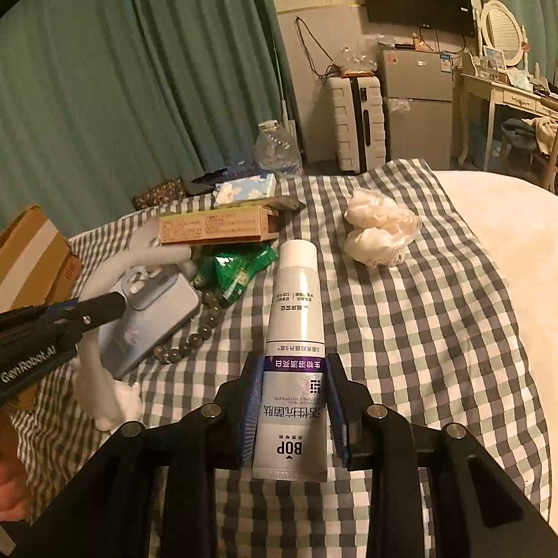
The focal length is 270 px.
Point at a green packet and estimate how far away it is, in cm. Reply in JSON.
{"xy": [229, 267], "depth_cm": 22.1}
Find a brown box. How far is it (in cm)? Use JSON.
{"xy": [249, 223], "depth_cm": 20.5}
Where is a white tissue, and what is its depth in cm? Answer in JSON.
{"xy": [388, 227], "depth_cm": 18.8}
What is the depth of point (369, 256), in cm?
19.0
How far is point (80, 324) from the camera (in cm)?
10.4
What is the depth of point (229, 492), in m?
0.13
